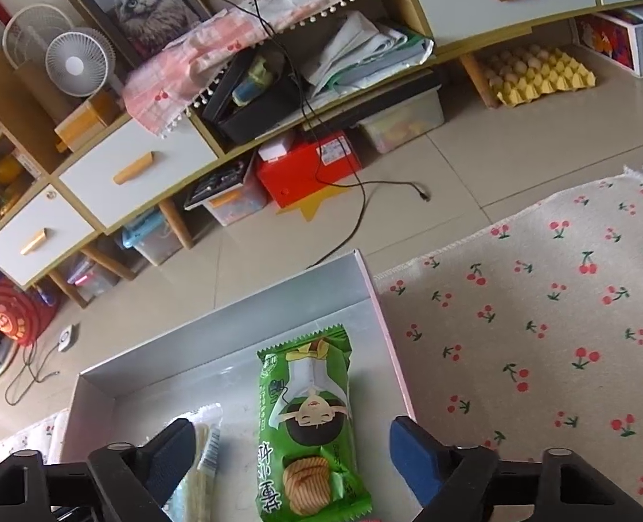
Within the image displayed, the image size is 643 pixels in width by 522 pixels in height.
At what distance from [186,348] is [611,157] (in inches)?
33.63

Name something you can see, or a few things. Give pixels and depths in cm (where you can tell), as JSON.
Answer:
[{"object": "green packet", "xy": [310, 432], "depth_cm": 19.3}, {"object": "box wall", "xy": [229, 320], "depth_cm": 29.0}, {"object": "bread packet", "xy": [198, 478]}]

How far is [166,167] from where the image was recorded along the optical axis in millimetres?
936

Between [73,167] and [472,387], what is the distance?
0.99m

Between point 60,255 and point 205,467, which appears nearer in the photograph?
point 205,467

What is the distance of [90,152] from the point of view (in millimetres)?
871

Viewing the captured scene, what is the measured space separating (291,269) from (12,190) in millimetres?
863

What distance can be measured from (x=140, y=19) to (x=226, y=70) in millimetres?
367

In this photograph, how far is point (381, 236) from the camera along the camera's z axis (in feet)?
2.74

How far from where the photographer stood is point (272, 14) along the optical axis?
776 mm

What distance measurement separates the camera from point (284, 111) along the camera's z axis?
2.904 ft

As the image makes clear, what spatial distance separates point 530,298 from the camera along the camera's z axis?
24.0 cm

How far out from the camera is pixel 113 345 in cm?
100.7

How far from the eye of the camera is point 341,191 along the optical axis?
0.99 metres

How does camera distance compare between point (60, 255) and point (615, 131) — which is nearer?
point (615, 131)

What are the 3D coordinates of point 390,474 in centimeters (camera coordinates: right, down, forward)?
(3.8, 11.0, 20.3)

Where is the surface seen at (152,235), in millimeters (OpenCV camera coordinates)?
(-454, -77, 1101)

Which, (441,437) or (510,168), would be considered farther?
(510,168)
